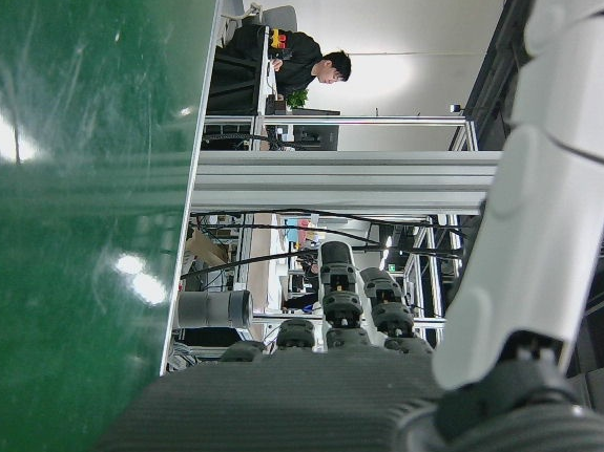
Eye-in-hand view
The surface at (6, 178) sits 140 mm from the camera.
The estimated distance from the surface at (180, 422) to the surface at (76, 125) is 136 mm.
The surface at (119, 309) is at a depth of 220 mm.
